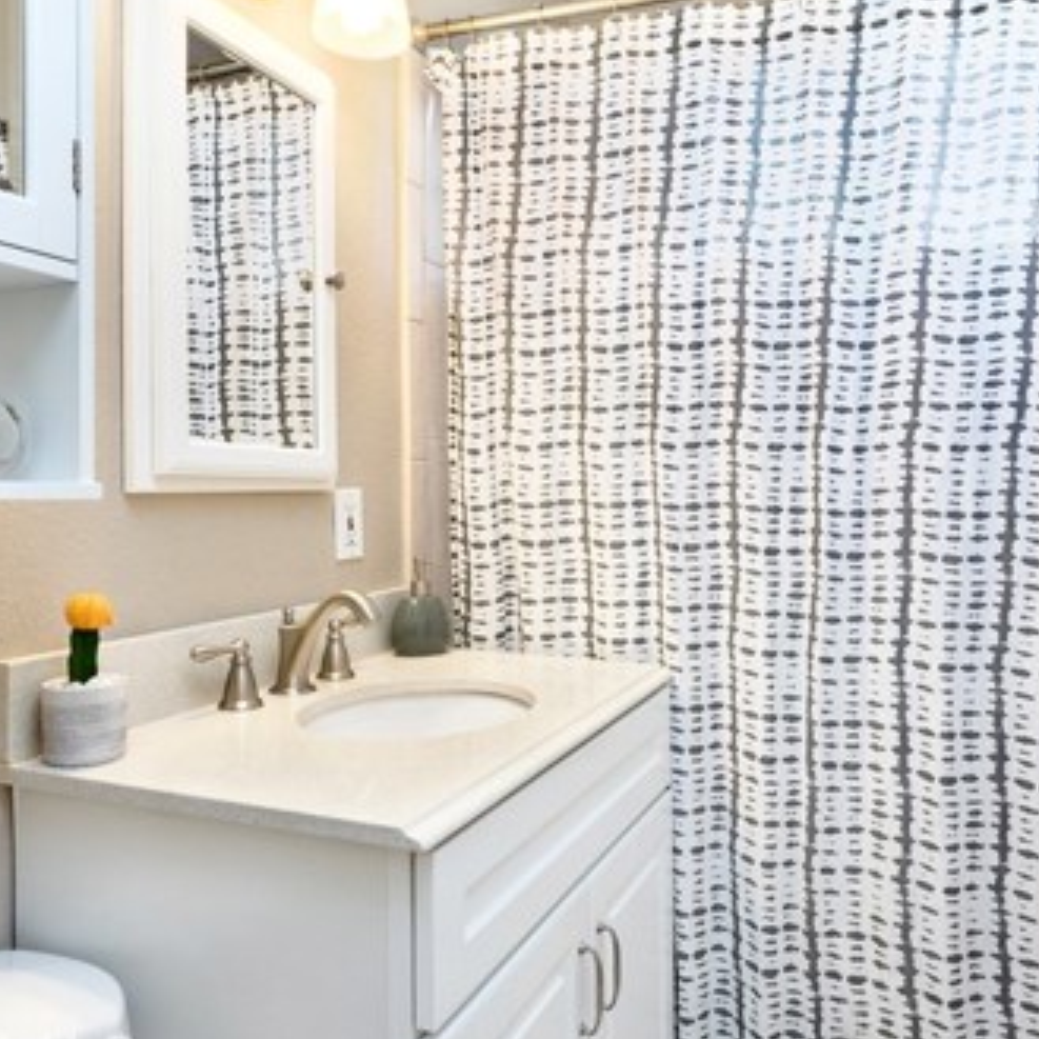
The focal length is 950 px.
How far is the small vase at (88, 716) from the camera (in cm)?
98.0
